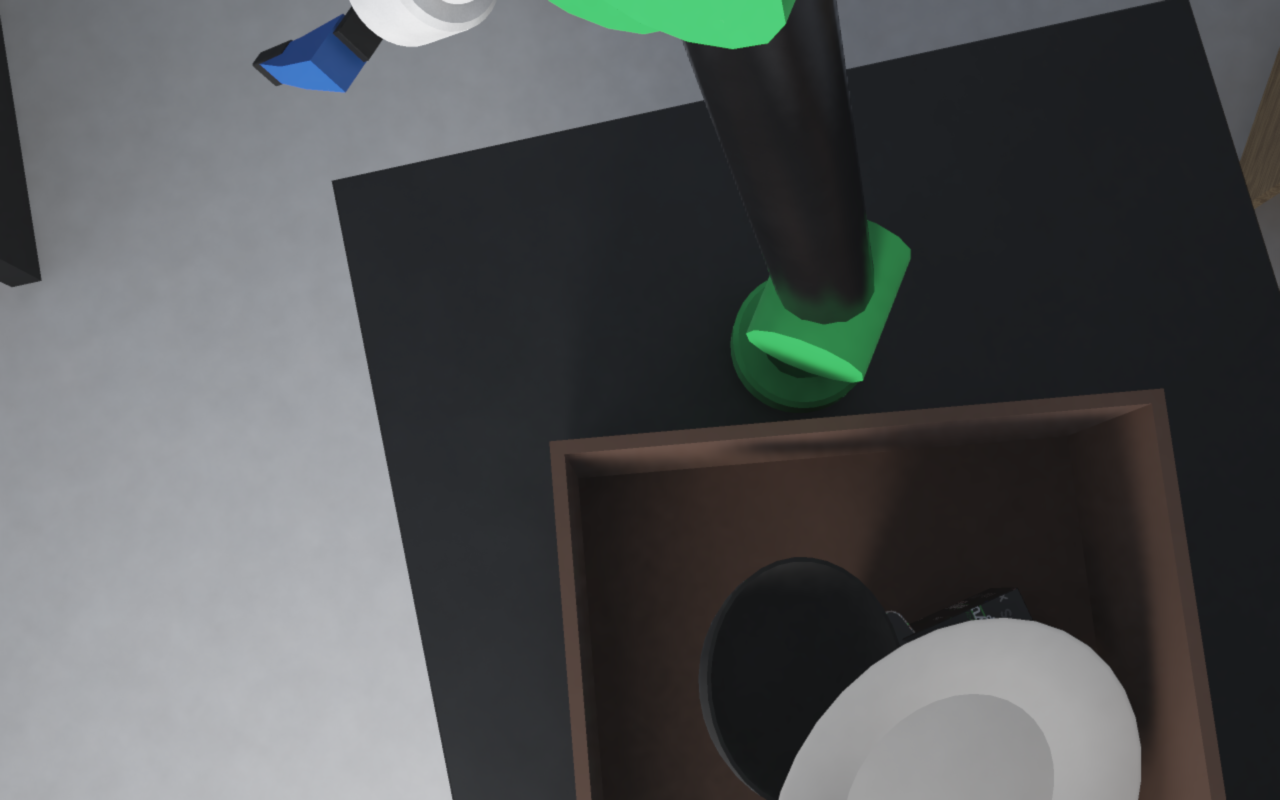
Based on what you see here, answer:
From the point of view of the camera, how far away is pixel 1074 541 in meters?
0.97

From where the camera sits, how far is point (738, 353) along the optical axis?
0.97m

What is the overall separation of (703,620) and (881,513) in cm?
16.0

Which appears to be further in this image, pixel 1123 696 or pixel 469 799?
pixel 469 799

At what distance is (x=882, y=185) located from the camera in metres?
1.02

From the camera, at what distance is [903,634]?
89.4 cm

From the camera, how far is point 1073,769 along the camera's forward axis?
2.744 feet

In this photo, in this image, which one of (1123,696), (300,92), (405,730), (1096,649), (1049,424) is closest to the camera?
(1123,696)

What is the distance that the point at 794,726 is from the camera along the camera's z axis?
33.75 inches

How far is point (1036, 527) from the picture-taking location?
97.7 cm

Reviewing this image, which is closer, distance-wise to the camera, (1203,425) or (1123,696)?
(1123,696)

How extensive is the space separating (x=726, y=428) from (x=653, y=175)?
0.947 ft

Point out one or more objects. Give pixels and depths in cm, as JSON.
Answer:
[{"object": "bowl", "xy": [785, 662], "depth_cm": 86.5}]

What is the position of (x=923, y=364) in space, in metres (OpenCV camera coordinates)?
(0.223, -0.028, 1.000)

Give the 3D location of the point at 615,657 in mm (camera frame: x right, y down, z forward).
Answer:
(-19, 195, 963)

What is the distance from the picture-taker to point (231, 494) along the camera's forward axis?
5.929 ft

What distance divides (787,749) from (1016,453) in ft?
1.00

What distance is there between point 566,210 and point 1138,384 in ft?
1.55
